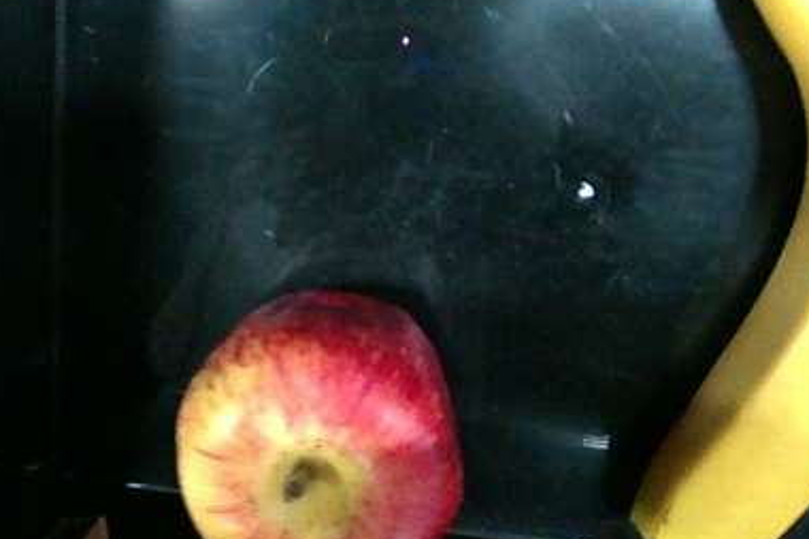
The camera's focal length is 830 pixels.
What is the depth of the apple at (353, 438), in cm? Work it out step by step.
True size ~ 6.4 cm
Opposite edges: (179, 469), (454, 421)
Size in the image = sqrt((454 - 179)**2 + (469 - 421)**2) = 279 px
Distance = focal length * true size / size in the image = 830 * 6.4 / 279 = 19.0 cm
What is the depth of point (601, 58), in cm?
22.1
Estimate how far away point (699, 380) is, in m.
0.241
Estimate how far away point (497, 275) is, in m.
0.238
